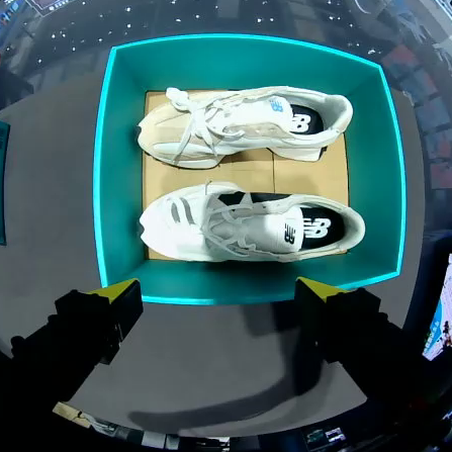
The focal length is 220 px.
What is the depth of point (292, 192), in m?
0.331
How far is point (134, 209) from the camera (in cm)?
29.2
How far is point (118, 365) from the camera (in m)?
0.339
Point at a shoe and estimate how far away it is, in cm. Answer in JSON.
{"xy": [245, 232], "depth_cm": 23.6}
